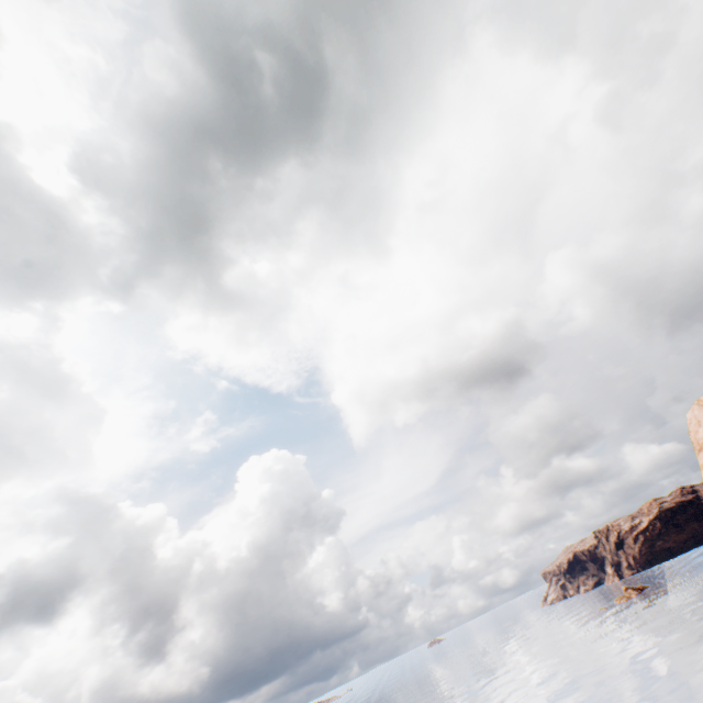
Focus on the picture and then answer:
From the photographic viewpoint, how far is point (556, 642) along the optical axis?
7644cm

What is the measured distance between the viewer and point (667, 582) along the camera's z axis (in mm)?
79875

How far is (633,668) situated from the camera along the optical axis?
4241 cm

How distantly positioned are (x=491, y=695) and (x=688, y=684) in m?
40.5

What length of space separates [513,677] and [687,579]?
42.7 metres

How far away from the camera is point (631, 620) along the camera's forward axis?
210 ft

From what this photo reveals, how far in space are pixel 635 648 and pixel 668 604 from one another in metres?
21.5

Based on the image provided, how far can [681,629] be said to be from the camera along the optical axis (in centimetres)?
4691

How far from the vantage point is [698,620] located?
4753cm

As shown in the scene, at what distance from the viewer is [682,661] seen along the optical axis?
124 feet

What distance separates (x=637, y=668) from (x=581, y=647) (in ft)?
86.1

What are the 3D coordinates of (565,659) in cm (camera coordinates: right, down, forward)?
(3653, 5268, 6009)

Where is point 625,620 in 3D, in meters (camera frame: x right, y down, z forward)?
(51.41, 50.38, 65.94)

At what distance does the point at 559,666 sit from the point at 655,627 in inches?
634

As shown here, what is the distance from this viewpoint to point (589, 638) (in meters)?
65.7

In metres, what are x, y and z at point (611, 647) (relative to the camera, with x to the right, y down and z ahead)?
(40.09, 45.69, 54.25)

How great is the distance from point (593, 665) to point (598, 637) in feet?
58.0

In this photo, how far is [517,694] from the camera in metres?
54.1
